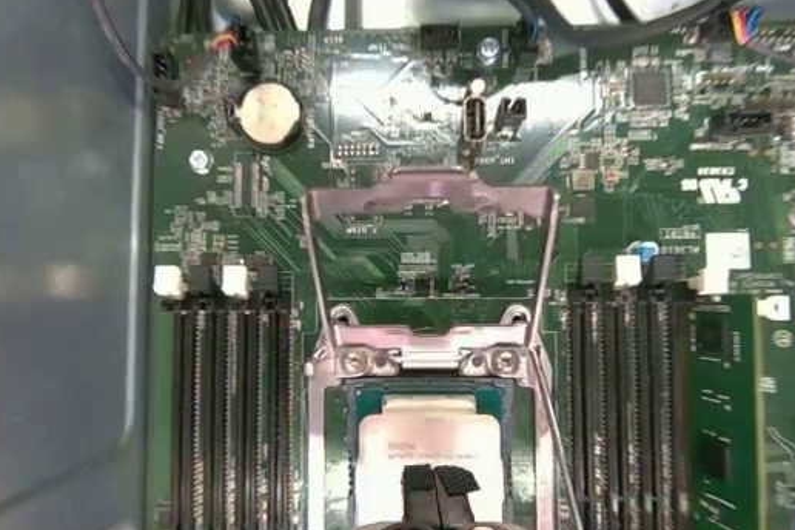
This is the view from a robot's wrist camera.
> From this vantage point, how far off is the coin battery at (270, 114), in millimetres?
195 mm
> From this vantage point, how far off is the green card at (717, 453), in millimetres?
168 mm
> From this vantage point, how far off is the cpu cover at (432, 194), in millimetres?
196 mm
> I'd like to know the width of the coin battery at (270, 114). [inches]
0.9 in
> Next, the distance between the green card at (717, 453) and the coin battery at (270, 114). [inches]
6.5 in
